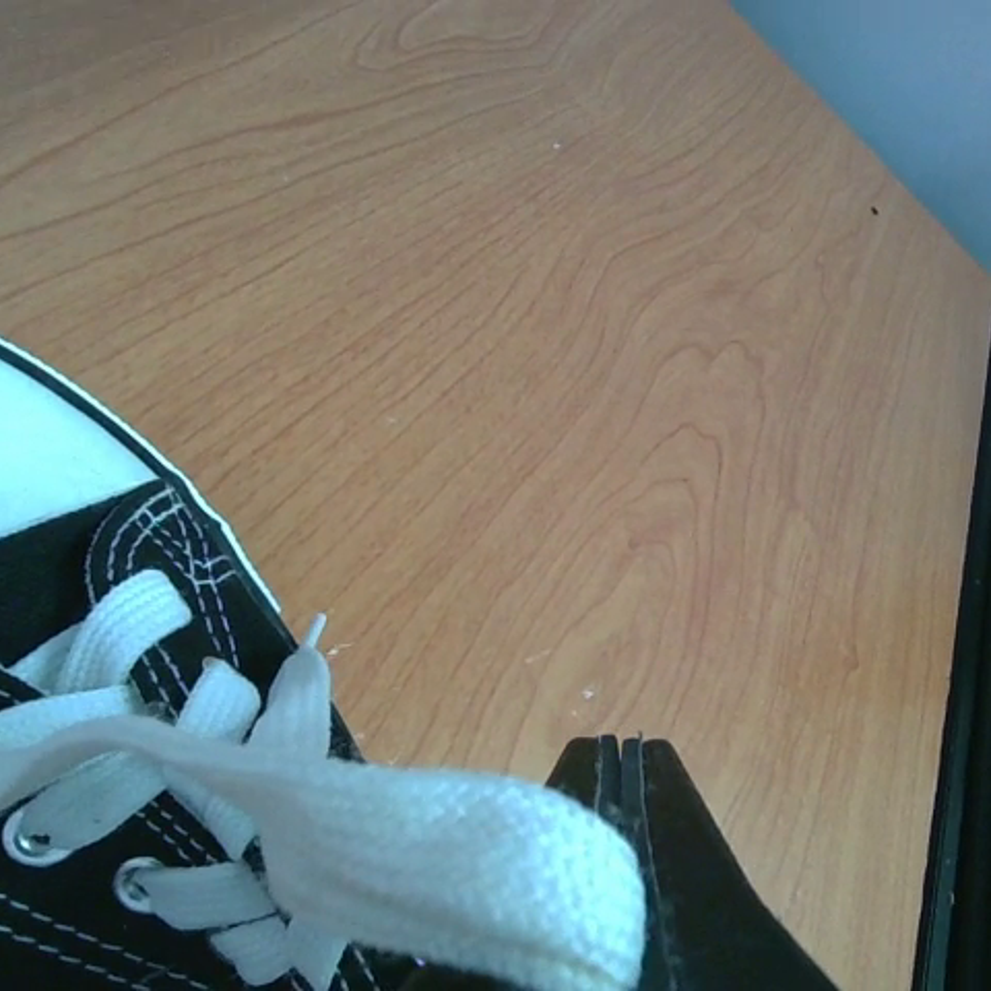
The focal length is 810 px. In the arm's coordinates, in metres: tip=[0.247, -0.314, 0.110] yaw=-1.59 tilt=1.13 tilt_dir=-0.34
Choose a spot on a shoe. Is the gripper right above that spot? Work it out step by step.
Shoe: pixel (180, 824)
Where the gripper would land: (349, 896)
Gap right in the picture ≈ -0.040 m
Gap up in the picture ≈ 0.000 m
Picture right, in the arm's axes = (cos(yaw), sin(yaw)) = (cos(-1.59), sin(-1.59)) = (-0.019, -1.000)
Picture up, in the arm's axes = (-sin(yaw), cos(yaw)) = (1.000, -0.019)
Move = gap right × picture right + gap up × picture up = -0.040 × (-0.019, -1.000) + 0.000 × (1.000, -0.019) = (0.001, 0.040) m
Target = tip + move = (0.247, -0.314) + (0.001, 0.040) = (0.248, -0.274) m
Length of the move = √(0.001² + 0.040²) = 0.040 m
Lined up (within 0.02 m)? 0.040 ≥ 0.02, so no
